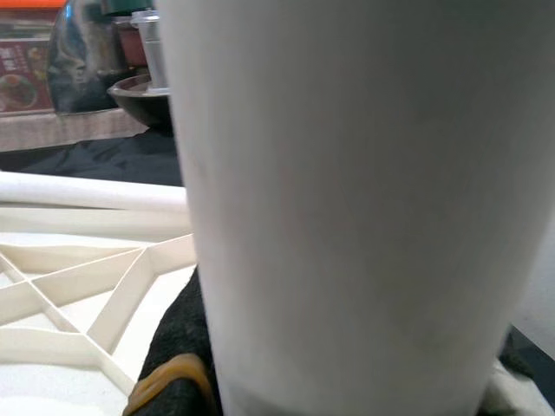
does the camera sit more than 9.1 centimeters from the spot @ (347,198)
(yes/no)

no

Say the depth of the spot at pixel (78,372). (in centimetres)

22.5 centimeters

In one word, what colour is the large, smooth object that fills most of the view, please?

Grey

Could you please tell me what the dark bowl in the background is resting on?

A cloth-covered surface

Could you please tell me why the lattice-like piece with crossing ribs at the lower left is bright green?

It isn't green; it's cream-coloured.

